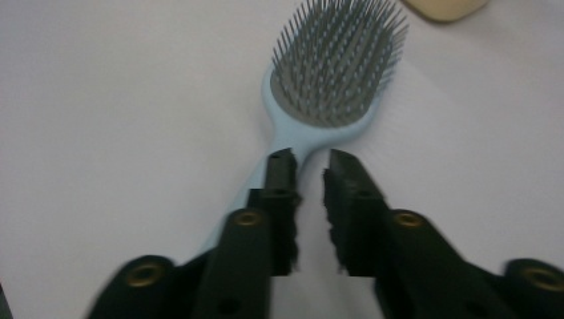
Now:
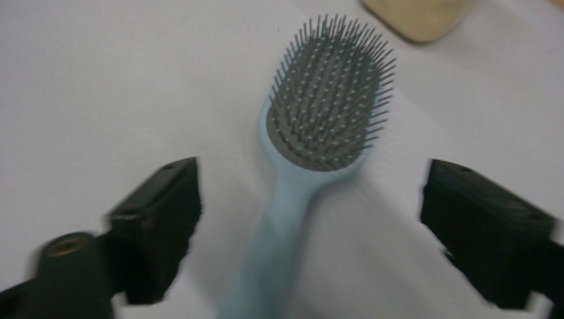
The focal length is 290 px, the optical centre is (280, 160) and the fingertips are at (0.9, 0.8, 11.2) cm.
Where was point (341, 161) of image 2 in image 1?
[341, 119]
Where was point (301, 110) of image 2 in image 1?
[305, 66]
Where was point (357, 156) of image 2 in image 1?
[359, 115]
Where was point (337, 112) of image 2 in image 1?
[341, 69]
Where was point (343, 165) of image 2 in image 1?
[344, 123]
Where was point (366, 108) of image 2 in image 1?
[372, 67]
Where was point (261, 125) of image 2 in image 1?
[265, 82]
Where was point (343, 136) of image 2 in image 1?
[346, 93]
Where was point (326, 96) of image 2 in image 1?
[332, 53]
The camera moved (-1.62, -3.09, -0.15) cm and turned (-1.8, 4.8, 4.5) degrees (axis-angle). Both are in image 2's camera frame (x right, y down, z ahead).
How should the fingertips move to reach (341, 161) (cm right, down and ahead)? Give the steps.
In image 1: (341, 119)
Lens distortion: small
Without the rotation = (341, 119) rotated by (1.8, -4.8, -4.5) degrees = (313, 107)
Disparity in y = 107 - 161 = -54 px
Pixels from centre = 107 - 160 = -53 px
Depth = (focal length * move down - pixels from centre * move ahead) / disparity = (290 * (-3.09) - (-53) * (-0.15)) / (-54) = (-896.1 - 7.95) / (-54) = -904.05 / (-54) = 16.7 cm
Right of the camera = (x - centre x) * depth / focal length = (341 - 280) * 16.7 / 290 = 3.5 cm
Down from the camera = (y - centre y) * depth / focal length = (161 - 160) * 16.7 / 290 = 0.1 cm
Offset = (right, down, depth) - fingertips = (3.5, 0.1, 16.7) - (0.9, 0.8, 11.2) = (2.6, -0.7, 5.5) cm
Between the fingers? no
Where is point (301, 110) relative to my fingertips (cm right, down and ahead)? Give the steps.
In image 1: (305, 66)
Lens distortion: small
Without the rotation = (305, 66) rotated by (1.8, -4.8, -4.5) degrees = (273, 55)
Disparity in y = 55 - 110 = -55 px
Pixels from centre = 55 - 160 = -105 px
Depth = (focal length * move down - pixels from centre * move ahead) / disparity = (290 * (-3.09) - (-105) * (-0.15)) / (-55) = (-896.1 - 15.75) / (-55) = -911.85 / (-55) = 16.6 cm
Right of the camera = (x - centre x) * depth / focal length = (301 - 280) * 16.6 / 290 = 1.2 cm
Down from the camera = (y - centre y) * depth / focal length = (110 - 160) * 16.6 / 290 = -2.9 cm
Offset = (right, down, depth) - fingertips = (1.2, -2.9, 16.6) - (0.9, 0.8, 11.2) = (0.3, -3.7, 5.4) cm
Between the fingers? no
